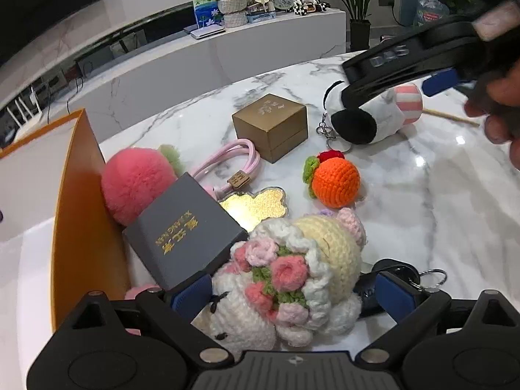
Report the depth value at the marble table near <459, 192>. around 9.5 in
Let me know the depth of the orange crochet fruit. around 8.5 in
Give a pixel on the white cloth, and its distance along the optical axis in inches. not found
Looking at this photo, what's the depth of the dark grey box? around 7.2 in
